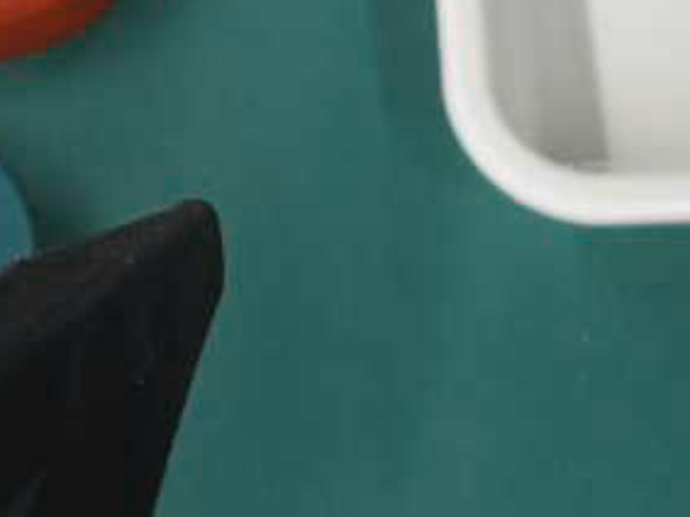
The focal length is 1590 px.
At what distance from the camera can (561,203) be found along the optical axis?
1.033 ft

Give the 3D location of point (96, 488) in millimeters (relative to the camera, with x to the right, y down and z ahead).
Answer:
(-20, 19, 131)

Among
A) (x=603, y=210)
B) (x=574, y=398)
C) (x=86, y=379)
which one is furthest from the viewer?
(x=574, y=398)

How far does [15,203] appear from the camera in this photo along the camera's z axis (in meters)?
0.333

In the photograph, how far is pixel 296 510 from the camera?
0.334 metres

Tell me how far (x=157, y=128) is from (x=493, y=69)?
80mm

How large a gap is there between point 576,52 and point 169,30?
9.5 cm

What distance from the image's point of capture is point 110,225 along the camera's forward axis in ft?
1.160

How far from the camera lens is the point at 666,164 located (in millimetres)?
363

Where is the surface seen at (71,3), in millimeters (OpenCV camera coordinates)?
(-61, -57, 358)

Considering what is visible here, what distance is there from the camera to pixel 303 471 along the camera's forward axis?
337 mm

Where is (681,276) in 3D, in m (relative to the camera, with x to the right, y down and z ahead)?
(0.076, 0.004, 0.354)

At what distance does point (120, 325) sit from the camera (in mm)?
129

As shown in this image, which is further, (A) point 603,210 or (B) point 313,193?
(B) point 313,193

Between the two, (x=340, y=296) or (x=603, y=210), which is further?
(x=340, y=296)

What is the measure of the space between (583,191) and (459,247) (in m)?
0.047

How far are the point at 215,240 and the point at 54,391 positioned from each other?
1.70 inches

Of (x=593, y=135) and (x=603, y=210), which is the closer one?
(x=603, y=210)

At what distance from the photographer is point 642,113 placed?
0.367 metres

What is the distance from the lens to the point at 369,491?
0.336 m

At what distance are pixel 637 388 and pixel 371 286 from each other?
0.063 m

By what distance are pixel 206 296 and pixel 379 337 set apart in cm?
19.6

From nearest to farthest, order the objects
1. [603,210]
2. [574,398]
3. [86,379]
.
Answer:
[86,379], [603,210], [574,398]
